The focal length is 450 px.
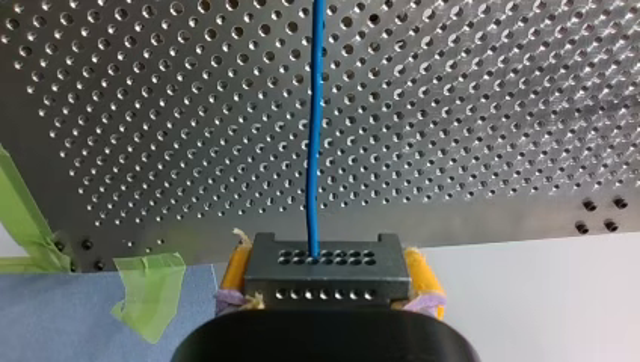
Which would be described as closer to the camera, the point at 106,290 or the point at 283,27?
the point at 283,27

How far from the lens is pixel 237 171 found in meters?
0.413

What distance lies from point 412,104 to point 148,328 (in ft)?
1.095

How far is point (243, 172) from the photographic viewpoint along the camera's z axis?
0.414 m

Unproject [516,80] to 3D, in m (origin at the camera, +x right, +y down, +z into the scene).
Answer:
(0.157, -0.091, 0.366)

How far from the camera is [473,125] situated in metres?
0.390

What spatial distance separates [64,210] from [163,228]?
3.62 inches

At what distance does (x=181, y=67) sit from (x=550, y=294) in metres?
0.635

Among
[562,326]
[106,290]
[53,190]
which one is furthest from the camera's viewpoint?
[562,326]

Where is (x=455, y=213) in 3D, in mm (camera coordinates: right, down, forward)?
(132, 20, 451)

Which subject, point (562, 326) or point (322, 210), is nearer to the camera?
point (322, 210)

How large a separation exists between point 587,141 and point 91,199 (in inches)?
17.91

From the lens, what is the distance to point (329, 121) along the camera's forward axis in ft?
1.260

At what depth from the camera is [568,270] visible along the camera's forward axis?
0.683 meters

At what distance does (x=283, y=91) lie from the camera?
366 mm

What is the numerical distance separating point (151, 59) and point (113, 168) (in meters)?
0.115

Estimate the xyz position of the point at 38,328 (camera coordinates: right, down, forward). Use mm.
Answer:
(-356, 169, 572)

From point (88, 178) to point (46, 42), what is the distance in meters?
0.127

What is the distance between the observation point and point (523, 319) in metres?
0.731

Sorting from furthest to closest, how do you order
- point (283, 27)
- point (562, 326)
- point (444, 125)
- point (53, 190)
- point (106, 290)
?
point (562, 326) → point (106, 290) → point (53, 190) → point (444, 125) → point (283, 27)

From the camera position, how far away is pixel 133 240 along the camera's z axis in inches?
18.13

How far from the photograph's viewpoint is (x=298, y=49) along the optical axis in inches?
13.58

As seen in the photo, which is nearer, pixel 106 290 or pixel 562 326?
pixel 106 290
